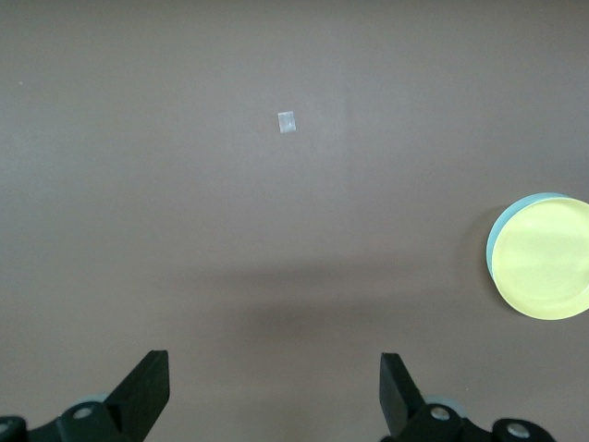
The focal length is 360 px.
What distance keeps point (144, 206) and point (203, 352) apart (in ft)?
0.848

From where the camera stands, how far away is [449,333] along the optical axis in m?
0.575

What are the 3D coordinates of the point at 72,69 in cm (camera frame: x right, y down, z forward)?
(-33.9, -23.1, 54.9)

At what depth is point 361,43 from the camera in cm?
52.9

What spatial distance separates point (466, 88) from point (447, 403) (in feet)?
1.668

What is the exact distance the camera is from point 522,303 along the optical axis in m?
0.555

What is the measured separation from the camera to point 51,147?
22.23 inches

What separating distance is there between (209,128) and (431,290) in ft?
1.417

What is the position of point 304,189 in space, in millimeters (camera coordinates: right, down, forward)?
(16, -49, 557)

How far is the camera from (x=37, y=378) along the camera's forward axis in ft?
1.997

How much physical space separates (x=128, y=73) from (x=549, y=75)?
630mm

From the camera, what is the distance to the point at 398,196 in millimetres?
553

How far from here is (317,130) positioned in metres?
0.546

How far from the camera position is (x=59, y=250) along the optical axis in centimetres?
58.4

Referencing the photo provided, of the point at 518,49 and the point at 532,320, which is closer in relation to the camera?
the point at 518,49

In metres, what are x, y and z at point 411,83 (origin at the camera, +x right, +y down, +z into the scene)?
(0.175, -0.205, 0.533)

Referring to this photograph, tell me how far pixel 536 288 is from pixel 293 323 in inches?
15.33

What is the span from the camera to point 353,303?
0.575m

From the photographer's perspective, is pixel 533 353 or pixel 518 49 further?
pixel 533 353

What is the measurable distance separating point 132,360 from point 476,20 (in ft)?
2.483
